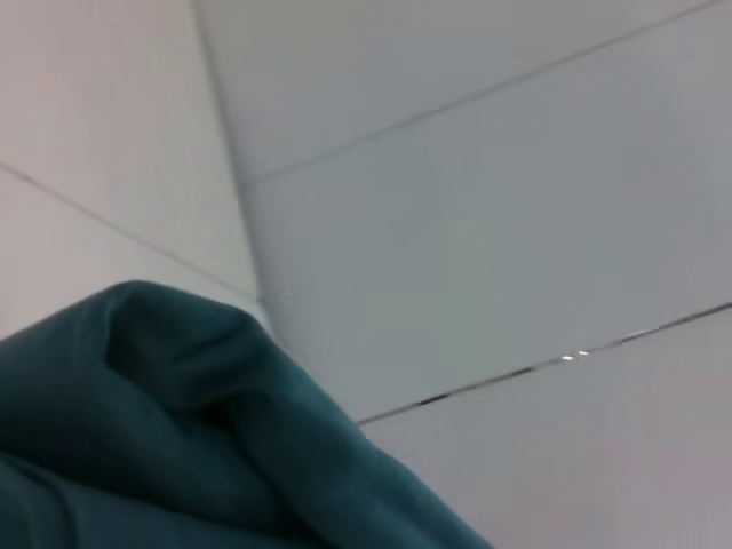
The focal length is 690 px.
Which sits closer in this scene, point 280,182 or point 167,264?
point 167,264

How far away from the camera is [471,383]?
905 millimetres

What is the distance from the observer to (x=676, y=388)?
33.00 inches

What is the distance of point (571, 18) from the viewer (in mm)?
962

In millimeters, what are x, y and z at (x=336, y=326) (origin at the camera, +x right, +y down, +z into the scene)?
(-30, 66, 962)

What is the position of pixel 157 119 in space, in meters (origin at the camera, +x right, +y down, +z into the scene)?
(-0.234, -0.186, 0.814)

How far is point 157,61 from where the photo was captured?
2.881 ft

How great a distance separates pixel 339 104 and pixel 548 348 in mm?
458

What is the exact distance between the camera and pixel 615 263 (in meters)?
0.885

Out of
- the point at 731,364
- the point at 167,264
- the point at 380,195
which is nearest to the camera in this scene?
the point at 167,264

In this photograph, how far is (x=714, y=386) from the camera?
829 millimetres

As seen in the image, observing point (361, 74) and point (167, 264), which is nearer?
point (167, 264)

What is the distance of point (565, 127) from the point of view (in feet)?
3.068

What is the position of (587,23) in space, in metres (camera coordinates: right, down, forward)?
(0.311, -0.348, 0.956)

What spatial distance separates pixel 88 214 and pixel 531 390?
0.567m

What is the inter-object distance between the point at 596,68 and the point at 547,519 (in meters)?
0.589

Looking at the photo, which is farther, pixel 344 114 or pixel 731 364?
pixel 344 114

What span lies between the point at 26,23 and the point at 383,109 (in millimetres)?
519

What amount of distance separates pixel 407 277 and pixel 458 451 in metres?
0.238

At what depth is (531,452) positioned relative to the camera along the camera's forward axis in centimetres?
86.9

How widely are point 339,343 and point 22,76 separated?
20.75 inches

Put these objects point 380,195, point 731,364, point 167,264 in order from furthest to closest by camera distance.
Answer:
point 380,195 > point 731,364 > point 167,264

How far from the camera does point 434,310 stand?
0.933 meters
